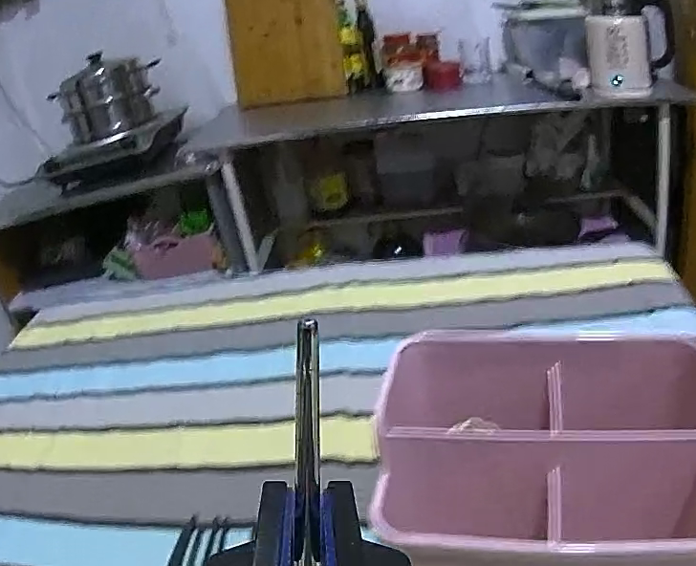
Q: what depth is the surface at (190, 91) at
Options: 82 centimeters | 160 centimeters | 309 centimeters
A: 160 centimeters
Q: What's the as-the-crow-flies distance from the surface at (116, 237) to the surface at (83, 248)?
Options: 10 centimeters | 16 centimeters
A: 10 centimeters
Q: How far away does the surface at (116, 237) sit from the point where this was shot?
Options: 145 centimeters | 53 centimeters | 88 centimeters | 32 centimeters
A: 145 centimeters
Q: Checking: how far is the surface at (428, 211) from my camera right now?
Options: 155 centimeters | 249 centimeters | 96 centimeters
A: 155 centimeters
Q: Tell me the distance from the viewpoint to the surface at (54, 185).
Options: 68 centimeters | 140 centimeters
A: 140 centimeters
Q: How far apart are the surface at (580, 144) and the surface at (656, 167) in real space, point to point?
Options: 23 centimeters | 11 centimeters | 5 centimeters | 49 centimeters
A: 23 centimeters
